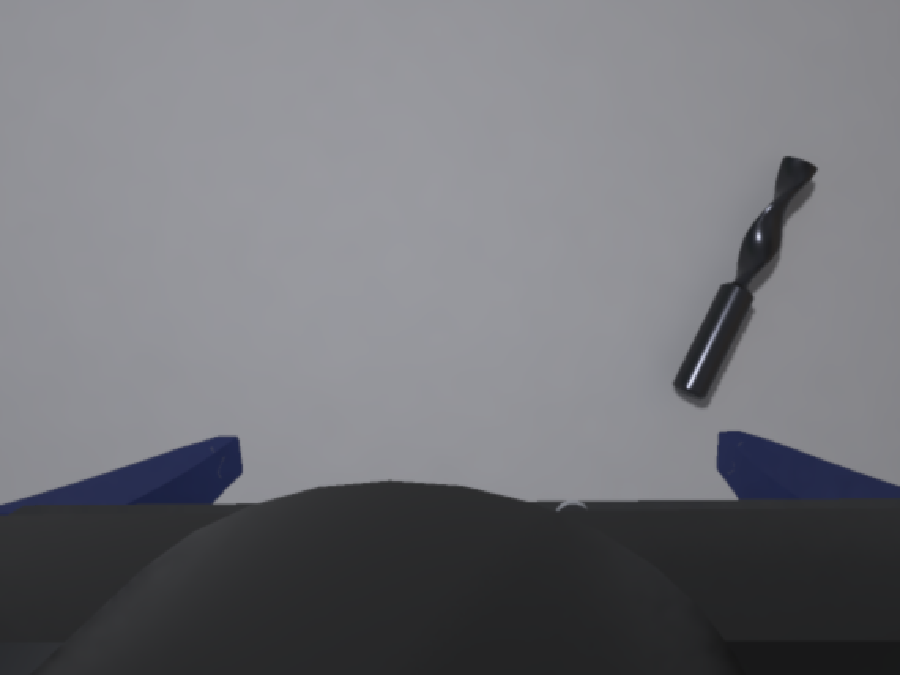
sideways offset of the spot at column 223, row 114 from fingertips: 0.093 m to the left.
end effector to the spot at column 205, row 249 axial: 0.086 m.
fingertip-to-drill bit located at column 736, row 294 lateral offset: 0.082 m to the right.
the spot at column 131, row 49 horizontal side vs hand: Left.
